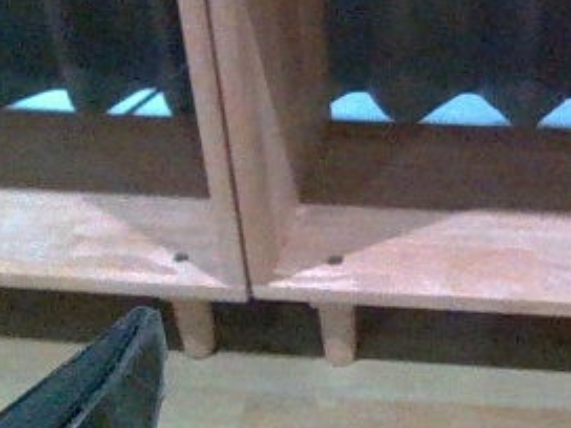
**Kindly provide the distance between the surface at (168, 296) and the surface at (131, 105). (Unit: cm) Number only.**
31.3

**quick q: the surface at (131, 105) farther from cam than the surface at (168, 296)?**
Yep

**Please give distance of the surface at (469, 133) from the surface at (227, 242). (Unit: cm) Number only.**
32.6

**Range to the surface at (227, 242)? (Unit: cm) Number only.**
73.3

